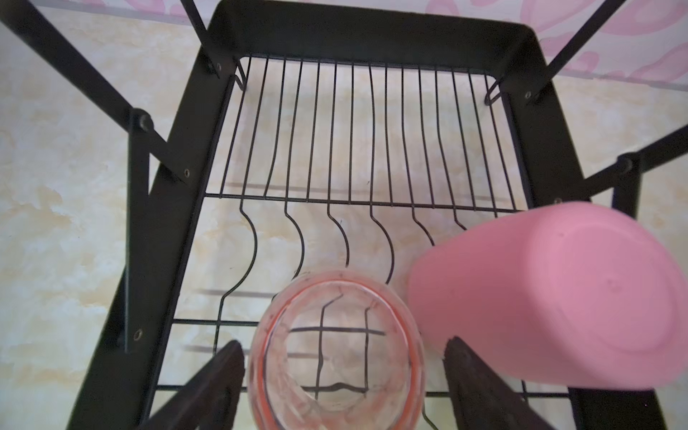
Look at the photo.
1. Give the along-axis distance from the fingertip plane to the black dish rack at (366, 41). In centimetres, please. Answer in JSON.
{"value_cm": 21.8}
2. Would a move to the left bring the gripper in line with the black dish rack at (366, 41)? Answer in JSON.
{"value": false}
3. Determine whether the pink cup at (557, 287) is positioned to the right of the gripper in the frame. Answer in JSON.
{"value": true}
